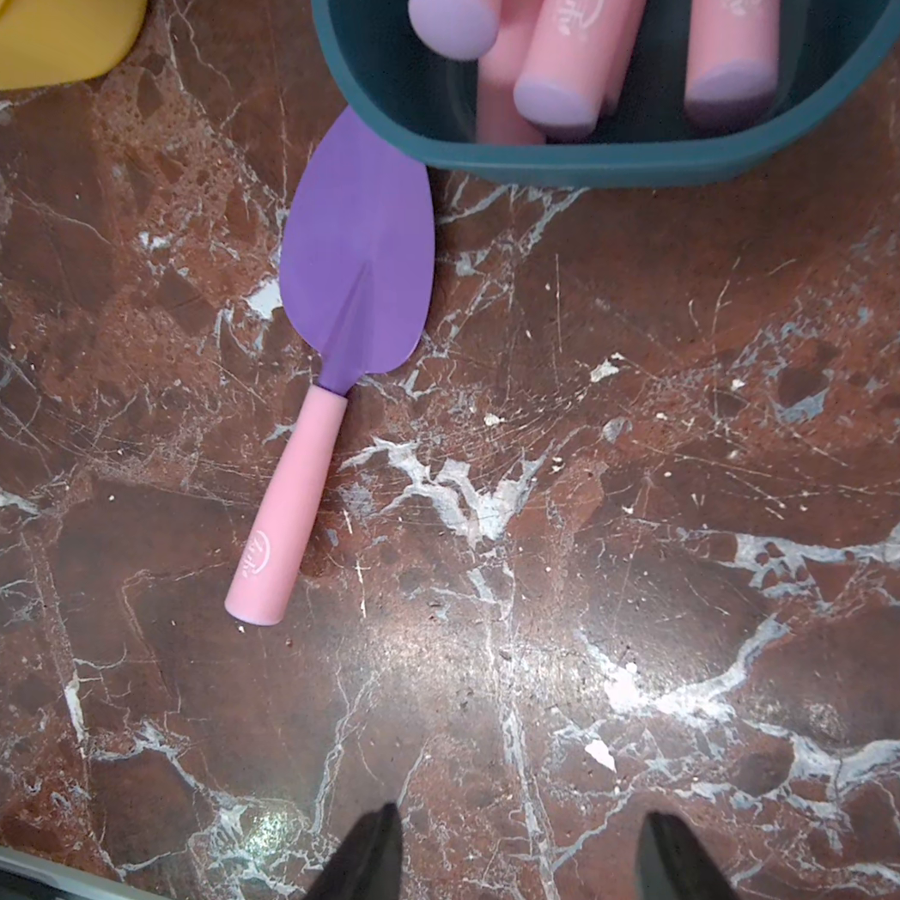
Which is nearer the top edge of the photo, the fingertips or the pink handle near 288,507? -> the pink handle near 288,507
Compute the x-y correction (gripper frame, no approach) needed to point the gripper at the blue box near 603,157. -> 22 millimeters right, 96 millimeters up
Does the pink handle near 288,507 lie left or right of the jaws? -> left
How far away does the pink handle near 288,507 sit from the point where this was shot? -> 253 millimeters
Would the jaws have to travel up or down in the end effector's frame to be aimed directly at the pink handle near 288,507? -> down
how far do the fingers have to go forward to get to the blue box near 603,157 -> 118 millimeters
